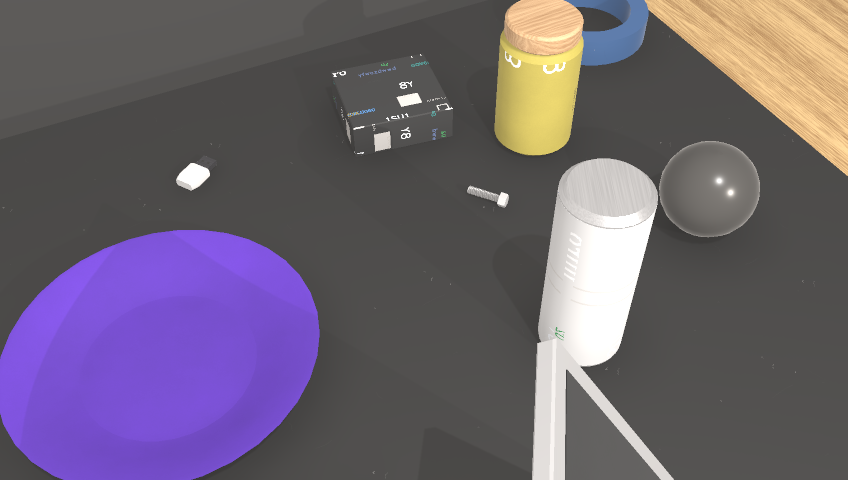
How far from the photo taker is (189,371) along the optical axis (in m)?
0.546

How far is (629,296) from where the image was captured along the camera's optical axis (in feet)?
1.666

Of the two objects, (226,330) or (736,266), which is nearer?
(226,330)

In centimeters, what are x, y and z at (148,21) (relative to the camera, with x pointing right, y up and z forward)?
(-24.9, 19.7, 79.0)

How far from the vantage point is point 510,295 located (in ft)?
1.933

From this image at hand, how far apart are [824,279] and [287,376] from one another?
36.6 centimetres

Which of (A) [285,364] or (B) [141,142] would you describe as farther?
(B) [141,142]

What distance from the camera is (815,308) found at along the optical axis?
57.9 cm

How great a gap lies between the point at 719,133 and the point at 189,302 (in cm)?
42.8

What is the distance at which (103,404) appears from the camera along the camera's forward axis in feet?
1.739

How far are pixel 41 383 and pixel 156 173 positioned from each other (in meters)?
0.201

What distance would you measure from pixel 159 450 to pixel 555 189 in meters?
0.335

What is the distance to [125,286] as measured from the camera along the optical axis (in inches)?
23.01

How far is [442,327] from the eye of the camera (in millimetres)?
572

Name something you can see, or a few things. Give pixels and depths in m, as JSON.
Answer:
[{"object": "bolt", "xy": [490, 196], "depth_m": 0.645}, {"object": "ball", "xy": [709, 189], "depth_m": 0.577}]

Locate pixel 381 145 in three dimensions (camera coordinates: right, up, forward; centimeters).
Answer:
(-3.3, 7.4, 68.3)

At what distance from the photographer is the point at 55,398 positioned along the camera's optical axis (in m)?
0.527

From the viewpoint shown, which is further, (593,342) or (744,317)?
(744,317)
